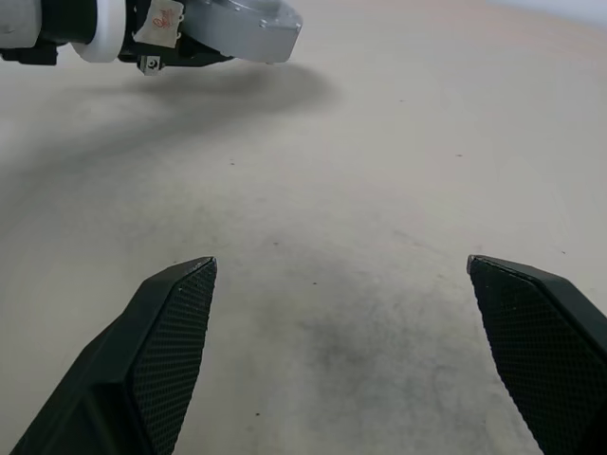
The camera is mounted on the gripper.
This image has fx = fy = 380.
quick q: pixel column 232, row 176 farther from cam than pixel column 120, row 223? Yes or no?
yes
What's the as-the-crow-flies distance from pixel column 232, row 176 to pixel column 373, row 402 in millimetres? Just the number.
154
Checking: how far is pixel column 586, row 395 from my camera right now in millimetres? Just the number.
62
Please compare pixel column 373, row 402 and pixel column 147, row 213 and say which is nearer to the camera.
pixel column 373, row 402
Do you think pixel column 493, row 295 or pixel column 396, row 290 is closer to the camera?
pixel column 493, row 295
